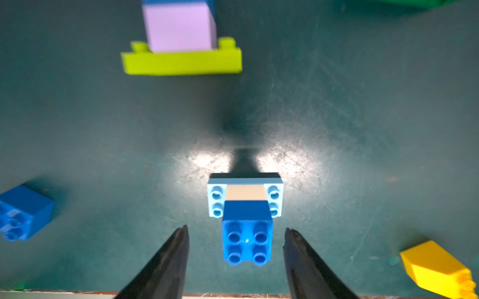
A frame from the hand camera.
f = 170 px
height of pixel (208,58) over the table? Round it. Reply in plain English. Measured up from the table, pixel (208,58) is at 3 cm.
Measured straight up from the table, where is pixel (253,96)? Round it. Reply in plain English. Measured up from the table, pixel (253,96) is at 0 cm.
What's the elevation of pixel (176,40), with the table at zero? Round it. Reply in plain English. Pixel (176,40) is 3 cm above the table.
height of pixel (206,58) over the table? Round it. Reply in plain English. Measured up from the table, pixel (206,58) is at 3 cm.
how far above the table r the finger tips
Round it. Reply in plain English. The tool tip's height over the table is 5 cm.
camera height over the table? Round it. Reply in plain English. The lens's height over the table is 13 cm.
